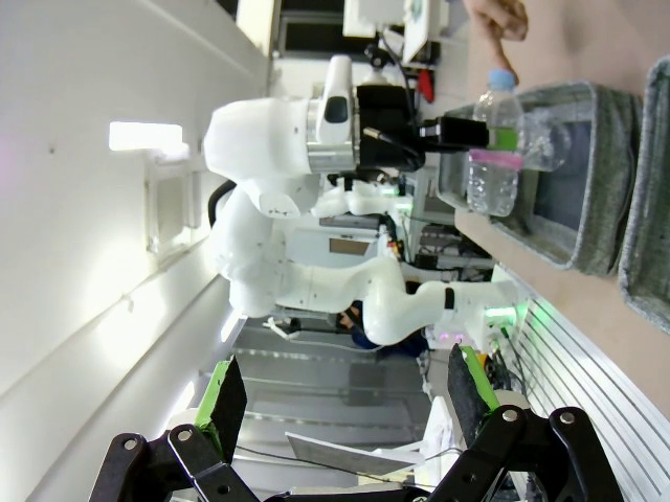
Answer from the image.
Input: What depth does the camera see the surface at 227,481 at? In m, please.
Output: 0.082 meters
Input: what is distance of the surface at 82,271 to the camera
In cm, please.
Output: 191.4 centimeters
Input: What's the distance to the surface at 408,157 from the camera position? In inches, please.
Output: 15.1 inches
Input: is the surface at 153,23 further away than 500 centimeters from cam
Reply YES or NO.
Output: NO
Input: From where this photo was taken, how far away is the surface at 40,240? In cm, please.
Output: 152.9 centimeters
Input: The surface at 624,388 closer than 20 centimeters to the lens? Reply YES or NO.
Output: NO
